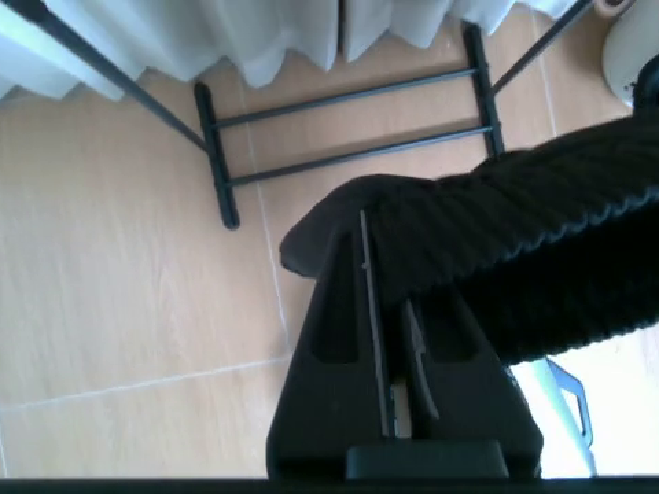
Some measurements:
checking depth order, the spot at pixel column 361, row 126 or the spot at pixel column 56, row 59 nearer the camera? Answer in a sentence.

That would be the spot at pixel column 56, row 59.

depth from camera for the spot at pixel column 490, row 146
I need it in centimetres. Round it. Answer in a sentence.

I'd say 117 centimetres.

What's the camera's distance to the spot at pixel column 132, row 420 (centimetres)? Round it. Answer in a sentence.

It's roughly 118 centimetres from the lens.

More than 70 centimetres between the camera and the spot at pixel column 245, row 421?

yep

